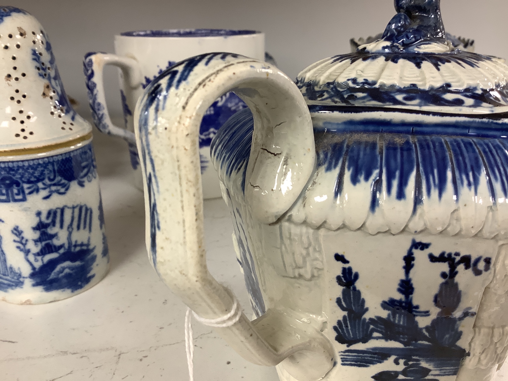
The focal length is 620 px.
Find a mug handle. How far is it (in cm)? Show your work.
Position in the image: (98, 88)
Edge pixels: (106, 53), (110, 134)
Span in the image = √((110 − 106)² + (134 − 53)²) = 81 px
Physical span ≈ 6.0 cm
Distance from the camera = focal length × physical span / span in the image = 620 × 6.0 / 81 = 45.9 cm
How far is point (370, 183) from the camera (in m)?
0.23
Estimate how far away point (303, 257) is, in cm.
23.9
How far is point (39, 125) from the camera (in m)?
0.34
